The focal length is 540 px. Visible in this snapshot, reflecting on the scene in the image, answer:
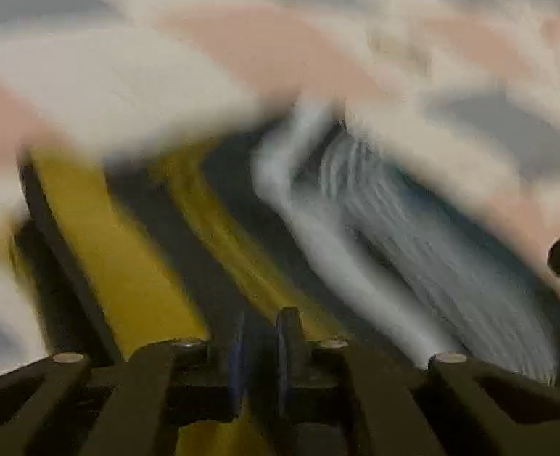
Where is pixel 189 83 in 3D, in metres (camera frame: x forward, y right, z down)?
(0.366, -0.063, -0.100)

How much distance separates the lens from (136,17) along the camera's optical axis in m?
0.390

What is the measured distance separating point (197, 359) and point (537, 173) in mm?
451

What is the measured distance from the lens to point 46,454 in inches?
2.73

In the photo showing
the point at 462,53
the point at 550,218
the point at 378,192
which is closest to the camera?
the point at 378,192

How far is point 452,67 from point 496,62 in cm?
8.8

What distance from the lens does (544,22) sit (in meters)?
0.712

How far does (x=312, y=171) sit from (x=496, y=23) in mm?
494

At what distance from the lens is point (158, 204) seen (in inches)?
9.09

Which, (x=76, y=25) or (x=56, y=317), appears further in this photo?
(x=76, y=25)

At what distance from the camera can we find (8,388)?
8.0 centimetres

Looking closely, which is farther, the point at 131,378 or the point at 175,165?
the point at 175,165

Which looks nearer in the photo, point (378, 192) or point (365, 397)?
point (365, 397)

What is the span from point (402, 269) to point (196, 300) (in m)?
0.108

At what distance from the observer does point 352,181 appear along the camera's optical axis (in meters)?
0.293

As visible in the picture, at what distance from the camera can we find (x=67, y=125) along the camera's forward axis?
12.31 inches

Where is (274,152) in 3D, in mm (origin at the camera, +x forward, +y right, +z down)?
(280, -3, -39)

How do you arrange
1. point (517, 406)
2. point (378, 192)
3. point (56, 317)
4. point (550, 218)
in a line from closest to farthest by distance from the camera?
point (517, 406)
point (56, 317)
point (378, 192)
point (550, 218)

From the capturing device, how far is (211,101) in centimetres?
36.4

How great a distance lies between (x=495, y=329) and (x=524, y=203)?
21.5cm

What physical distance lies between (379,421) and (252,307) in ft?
0.464

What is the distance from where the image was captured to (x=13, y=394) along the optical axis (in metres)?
0.080

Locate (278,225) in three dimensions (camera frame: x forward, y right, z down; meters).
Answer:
(0.248, -0.001, -0.001)
